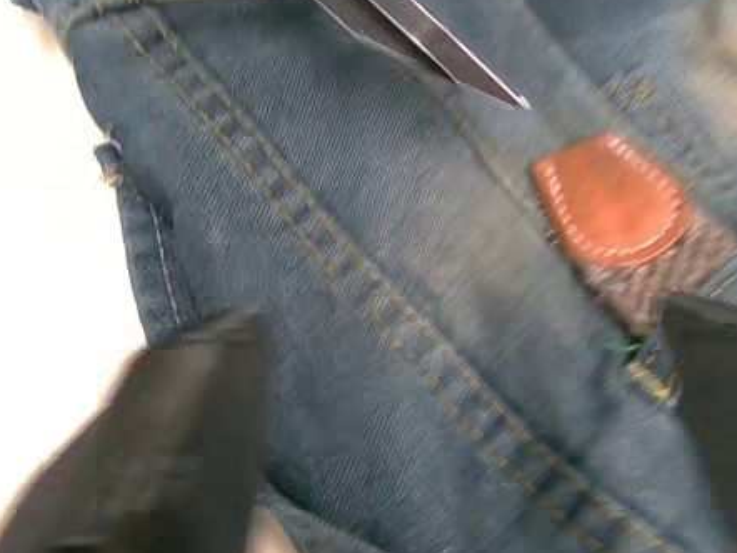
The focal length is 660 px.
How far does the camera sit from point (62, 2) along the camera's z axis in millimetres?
187

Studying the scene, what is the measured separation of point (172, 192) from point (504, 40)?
9.9cm

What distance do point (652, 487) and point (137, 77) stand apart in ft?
0.53

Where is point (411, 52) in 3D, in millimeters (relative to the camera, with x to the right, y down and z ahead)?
(11, -56, 163)

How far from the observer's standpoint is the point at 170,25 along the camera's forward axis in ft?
0.59

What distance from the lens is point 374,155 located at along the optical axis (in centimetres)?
16.9

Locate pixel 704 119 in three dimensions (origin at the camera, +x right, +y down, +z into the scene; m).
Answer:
(0.093, -0.044, 0.173)

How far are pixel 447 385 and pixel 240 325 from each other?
0.07 m

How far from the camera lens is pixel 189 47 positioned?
0.588 feet

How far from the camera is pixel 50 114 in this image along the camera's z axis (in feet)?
0.66

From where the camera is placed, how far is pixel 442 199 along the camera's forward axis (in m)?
0.17

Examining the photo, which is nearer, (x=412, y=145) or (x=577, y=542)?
(x=577, y=542)

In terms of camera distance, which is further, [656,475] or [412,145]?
[412,145]

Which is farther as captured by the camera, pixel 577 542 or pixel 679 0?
pixel 679 0

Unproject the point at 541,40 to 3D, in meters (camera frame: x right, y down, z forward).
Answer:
(0.049, -0.067, 0.182)

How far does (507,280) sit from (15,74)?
0.544 feet

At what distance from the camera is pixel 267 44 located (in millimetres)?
181

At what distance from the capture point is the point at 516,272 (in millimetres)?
156

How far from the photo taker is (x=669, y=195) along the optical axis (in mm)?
158

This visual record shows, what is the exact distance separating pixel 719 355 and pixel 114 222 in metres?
0.15

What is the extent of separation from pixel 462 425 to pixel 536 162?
7.0 centimetres
